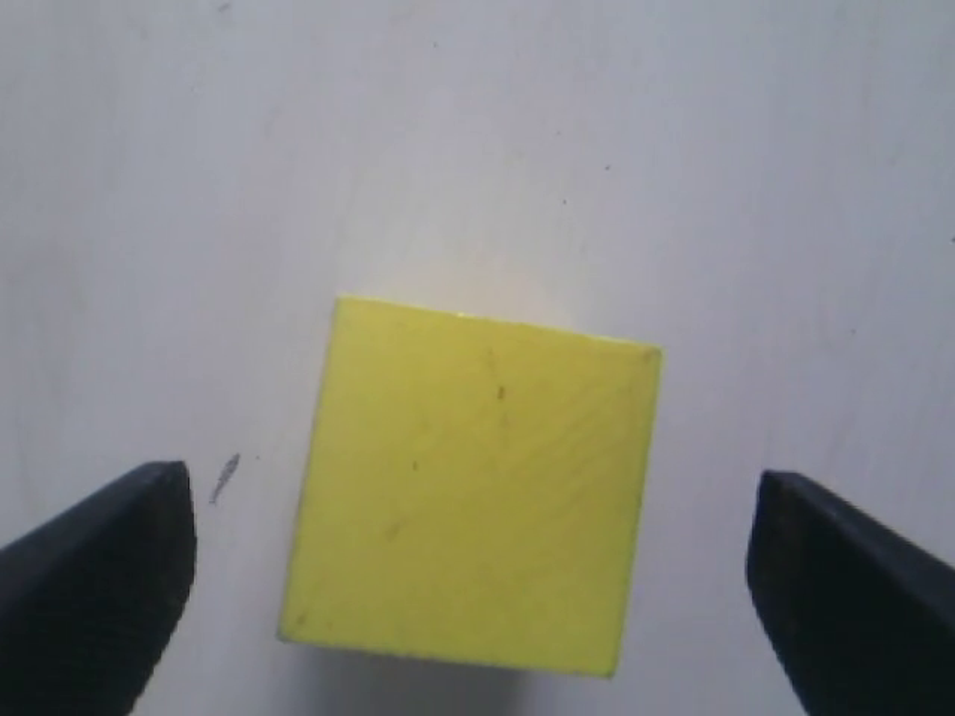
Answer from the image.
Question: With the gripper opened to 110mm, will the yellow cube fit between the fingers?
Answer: yes

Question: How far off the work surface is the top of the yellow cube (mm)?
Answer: 64mm

